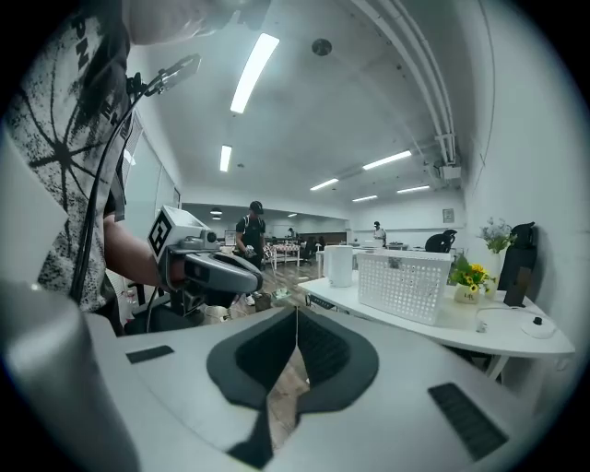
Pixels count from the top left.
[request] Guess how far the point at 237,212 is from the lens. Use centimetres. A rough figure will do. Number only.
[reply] 532
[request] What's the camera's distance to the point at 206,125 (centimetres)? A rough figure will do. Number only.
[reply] 249
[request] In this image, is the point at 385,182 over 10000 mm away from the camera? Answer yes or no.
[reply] no
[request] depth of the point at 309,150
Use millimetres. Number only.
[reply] 3597
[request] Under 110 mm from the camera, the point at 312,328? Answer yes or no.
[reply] yes
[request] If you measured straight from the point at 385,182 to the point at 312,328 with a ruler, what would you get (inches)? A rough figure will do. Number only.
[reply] 239
